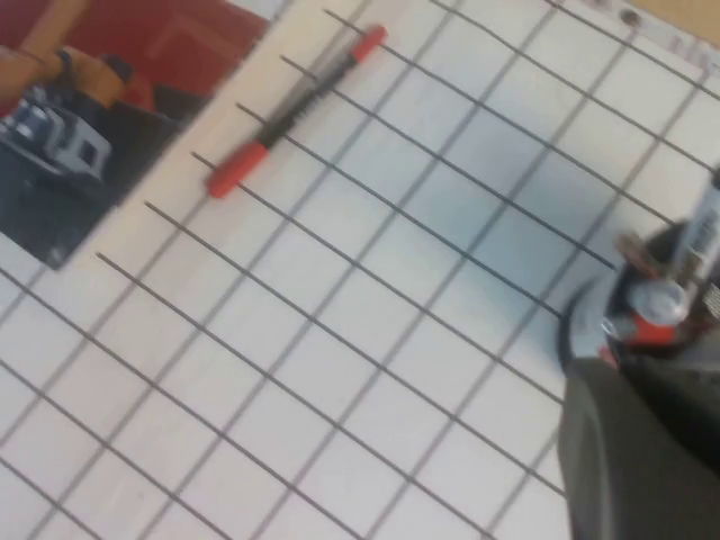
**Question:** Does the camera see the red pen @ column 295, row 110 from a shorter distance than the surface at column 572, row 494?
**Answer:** no

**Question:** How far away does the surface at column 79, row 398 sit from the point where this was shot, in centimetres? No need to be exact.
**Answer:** 38cm

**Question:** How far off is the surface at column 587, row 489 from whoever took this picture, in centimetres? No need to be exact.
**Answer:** 10cm

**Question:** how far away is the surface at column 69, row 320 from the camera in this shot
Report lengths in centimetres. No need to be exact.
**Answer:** 39cm

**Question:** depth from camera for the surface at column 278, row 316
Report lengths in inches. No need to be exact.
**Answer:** 15in

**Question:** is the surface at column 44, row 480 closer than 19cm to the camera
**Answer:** no

